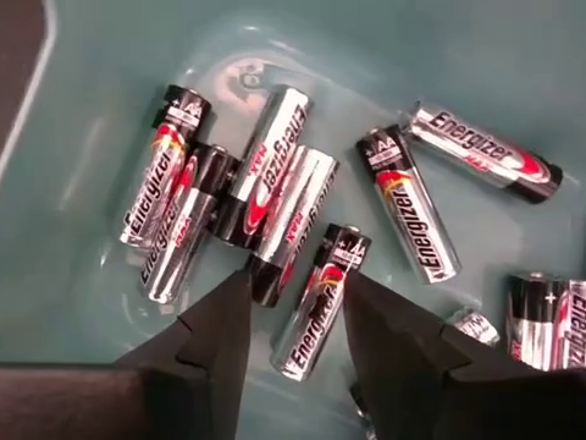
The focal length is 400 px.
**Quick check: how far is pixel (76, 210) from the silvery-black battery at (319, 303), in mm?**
73 mm.

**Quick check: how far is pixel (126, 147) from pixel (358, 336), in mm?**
83 mm.

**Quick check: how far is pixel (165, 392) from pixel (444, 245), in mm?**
102 mm.

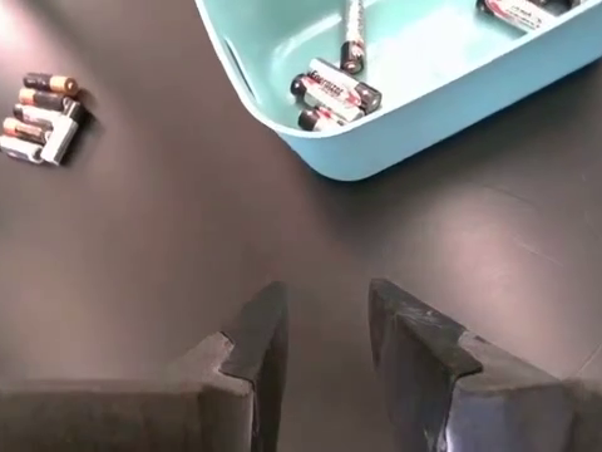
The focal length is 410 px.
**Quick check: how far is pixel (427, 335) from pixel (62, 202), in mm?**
299 mm.

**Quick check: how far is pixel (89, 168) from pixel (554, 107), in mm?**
302 mm.

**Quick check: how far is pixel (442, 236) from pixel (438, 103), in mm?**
74 mm.

